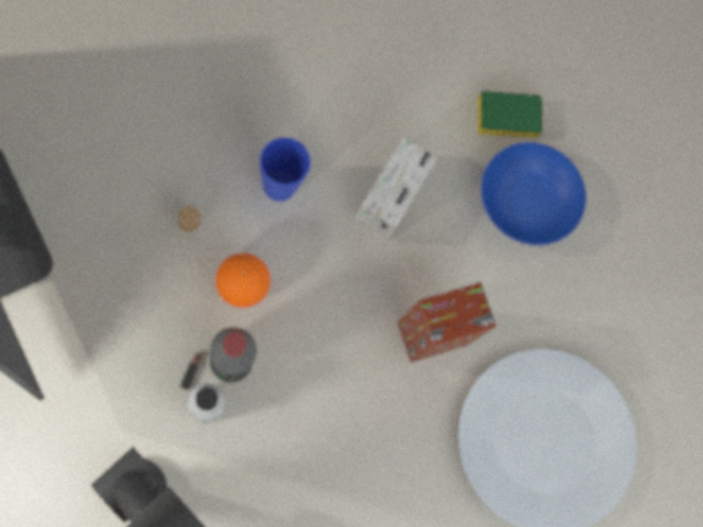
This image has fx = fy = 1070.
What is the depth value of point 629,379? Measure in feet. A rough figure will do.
5 ft
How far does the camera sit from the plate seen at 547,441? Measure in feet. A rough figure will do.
5 ft
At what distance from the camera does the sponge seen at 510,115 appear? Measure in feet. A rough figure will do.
5 ft
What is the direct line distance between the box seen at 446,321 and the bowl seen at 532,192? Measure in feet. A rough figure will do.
1 ft
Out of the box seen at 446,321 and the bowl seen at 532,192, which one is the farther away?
the bowl
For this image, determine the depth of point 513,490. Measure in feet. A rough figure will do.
5 ft
